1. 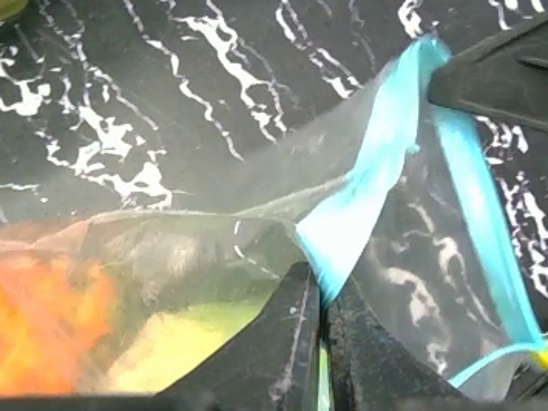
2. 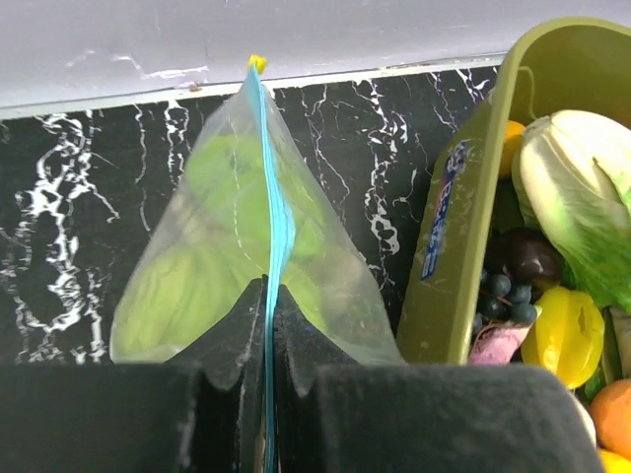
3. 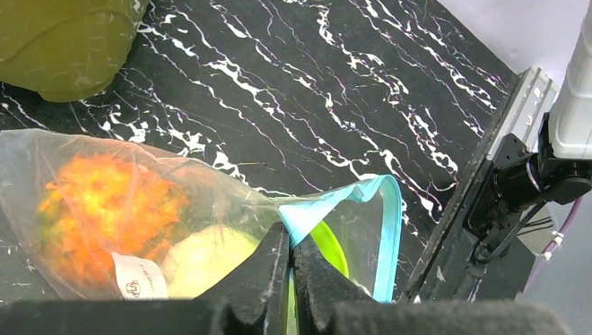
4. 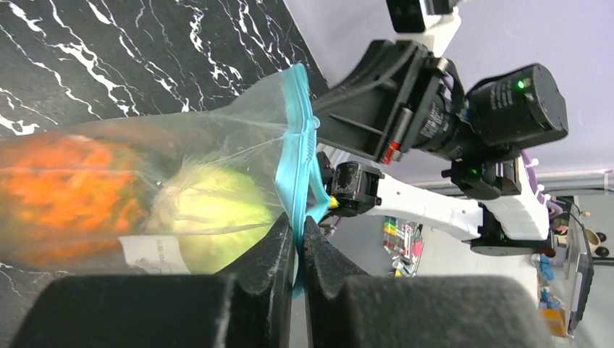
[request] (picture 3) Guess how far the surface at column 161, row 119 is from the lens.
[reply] About 39.1 centimeters from the camera.
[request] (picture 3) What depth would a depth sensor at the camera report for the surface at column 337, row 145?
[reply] Looks like 46.2 centimeters.
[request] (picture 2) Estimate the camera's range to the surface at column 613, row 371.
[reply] Somewhere near 40.7 centimeters.
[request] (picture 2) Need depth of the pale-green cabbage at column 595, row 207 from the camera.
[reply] That's 34.0 centimeters.
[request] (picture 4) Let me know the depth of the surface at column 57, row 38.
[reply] Its depth is about 32.6 centimeters.
